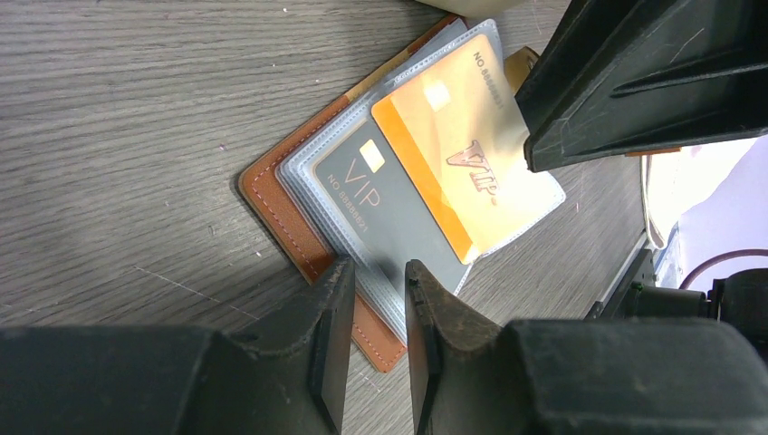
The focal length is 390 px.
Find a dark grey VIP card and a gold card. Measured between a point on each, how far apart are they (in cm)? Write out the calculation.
Dark grey VIP card: pixel (377, 198), depth ≈ 15.0 cm
Gold card: pixel (449, 118), depth ≈ 15.8 cm
Gap in the image plane ≈ 4.4 cm
Depth gap = 15.8 - 15.0 = 0.8 cm
Total distance = √(gap in the image plane² + depth gap²) = √(4.4² + 0.8²) = 4.5 cm
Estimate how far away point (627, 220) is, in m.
0.43
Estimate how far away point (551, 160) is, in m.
0.14
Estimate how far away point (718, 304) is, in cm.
35.6
